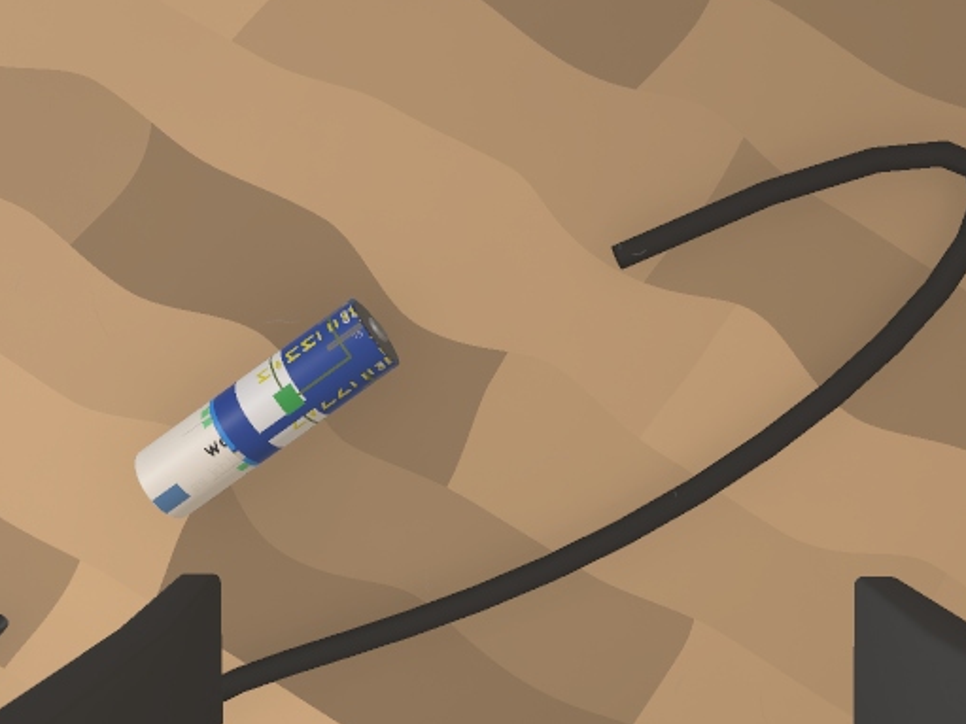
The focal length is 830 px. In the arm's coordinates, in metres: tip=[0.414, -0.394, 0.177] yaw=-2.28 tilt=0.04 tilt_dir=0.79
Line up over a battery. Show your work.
Battery: pixel (265, 411)
Where the gripper would land: (515, 467)
Error right in the image: about -0.062 m
Error up in the image: about 0.018 m
Image right, in the arm's axes = (cos(yaw), sin(yaw)) = (cos(-2.28), sin(-2.28)) = (-0.651, -0.759)
Image up, in the arm's axes = (-sin(yaw), cos(yaw)) = (0.759, -0.651)
Move = error right * image right + error up * image up = -0.062 * (-0.651, -0.759) + 0.018 * (0.759, -0.651) = (0.054, 0.035) m
Goal = tip + move = (0.414, -0.394) + (0.054, 0.035) = (0.468, -0.359) m
Length of the move = sqrt(0.054^2 + 0.035^2) = 0.064 m
Lined up before moving (within 0.02 m)? 0.064 >= 0.02, so no
